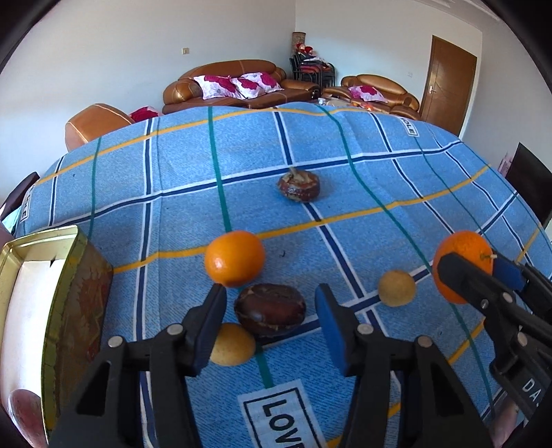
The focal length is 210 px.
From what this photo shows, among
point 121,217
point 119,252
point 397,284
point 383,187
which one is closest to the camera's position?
point 397,284

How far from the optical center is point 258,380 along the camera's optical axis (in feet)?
0.325

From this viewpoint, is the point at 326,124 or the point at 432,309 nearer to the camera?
the point at 432,309

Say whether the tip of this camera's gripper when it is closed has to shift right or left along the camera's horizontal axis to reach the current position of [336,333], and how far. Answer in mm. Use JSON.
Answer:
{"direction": "right", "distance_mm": 27}

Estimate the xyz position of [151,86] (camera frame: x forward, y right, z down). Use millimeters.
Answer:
(1628, -1322, -1662)

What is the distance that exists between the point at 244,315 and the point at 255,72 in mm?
3166

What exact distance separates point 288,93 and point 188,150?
9.099 ft

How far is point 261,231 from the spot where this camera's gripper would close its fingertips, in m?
0.058

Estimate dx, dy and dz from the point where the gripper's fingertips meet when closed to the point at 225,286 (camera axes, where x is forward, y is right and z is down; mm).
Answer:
(-1, -28, -3)

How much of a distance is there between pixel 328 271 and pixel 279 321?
6.5 centimetres

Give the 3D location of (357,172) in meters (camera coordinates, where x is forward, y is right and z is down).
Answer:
(0.229, 0.105, -0.076)

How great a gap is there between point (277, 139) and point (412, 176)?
0.188m

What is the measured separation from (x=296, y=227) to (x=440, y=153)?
32.1 cm

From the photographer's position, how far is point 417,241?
0.543 ft

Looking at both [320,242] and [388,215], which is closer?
[320,242]

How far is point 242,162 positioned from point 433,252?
0.214 metres

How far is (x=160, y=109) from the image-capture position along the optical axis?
1.884 meters

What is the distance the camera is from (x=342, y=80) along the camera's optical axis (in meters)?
2.782

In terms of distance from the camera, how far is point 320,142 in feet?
0.738

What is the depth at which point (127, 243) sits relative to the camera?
162 mm

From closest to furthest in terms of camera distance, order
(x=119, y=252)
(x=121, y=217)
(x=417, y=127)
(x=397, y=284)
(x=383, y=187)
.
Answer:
(x=397, y=284)
(x=119, y=252)
(x=121, y=217)
(x=383, y=187)
(x=417, y=127)

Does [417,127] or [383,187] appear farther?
[417,127]

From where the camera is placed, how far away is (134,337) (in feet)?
0.355

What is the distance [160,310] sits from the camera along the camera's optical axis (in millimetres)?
122

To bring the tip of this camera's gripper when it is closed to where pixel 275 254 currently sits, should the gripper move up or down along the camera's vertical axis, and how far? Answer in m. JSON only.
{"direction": "up", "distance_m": 0.020}

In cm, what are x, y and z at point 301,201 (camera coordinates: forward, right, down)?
(19.6, 3.0, -3.3)

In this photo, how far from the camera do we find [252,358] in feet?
0.353
